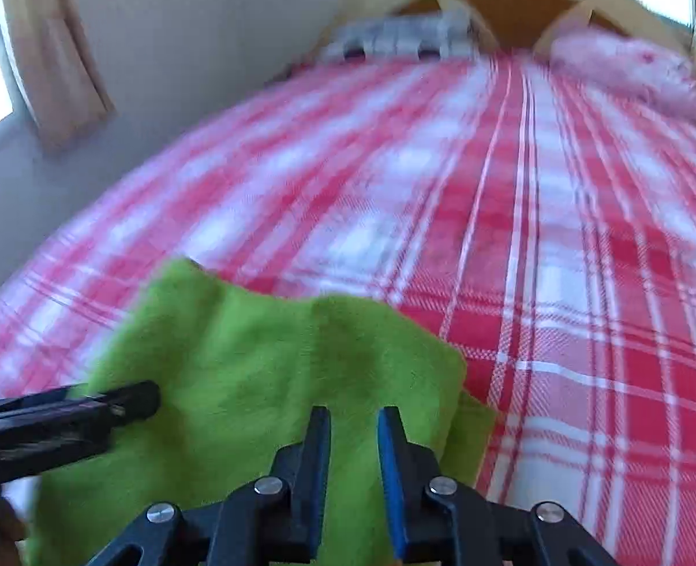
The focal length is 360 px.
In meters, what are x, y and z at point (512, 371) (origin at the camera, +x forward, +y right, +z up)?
(0.178, 0.092, -0.047)

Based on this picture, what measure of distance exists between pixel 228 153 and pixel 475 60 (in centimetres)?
94.9

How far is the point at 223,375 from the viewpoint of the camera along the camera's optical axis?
6.78 inches

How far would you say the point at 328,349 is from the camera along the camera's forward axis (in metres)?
0.171

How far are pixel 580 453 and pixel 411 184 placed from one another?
28.5 cm

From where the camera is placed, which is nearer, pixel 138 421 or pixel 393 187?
pixel 138 421

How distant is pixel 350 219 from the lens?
31.5cm

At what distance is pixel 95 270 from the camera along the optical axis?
349 mm

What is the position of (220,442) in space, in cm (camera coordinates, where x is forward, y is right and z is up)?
(14.6, -6.0, -7.3)

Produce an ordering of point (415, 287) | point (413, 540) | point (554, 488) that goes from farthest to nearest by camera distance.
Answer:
1. point (415, 287)
2. point (554, 488)
3. point (413, 540)

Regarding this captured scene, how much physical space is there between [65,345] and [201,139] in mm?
525

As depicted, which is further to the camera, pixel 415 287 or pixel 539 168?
pixel 539 168

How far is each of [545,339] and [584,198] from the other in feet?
0.673

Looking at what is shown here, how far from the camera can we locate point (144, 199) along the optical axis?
18.51 inches

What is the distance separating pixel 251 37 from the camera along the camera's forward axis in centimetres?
147.0

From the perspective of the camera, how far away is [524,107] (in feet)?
1.796

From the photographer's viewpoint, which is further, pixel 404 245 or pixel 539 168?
pixel 539 168

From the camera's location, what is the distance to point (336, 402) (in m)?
0.152

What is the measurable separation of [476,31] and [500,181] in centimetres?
110.5

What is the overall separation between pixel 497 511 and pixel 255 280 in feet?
0.787

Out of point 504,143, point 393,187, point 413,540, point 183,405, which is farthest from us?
point 504,143

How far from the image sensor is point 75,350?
25.2cm

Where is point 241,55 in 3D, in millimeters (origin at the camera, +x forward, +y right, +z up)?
(1477, -531, 1168)
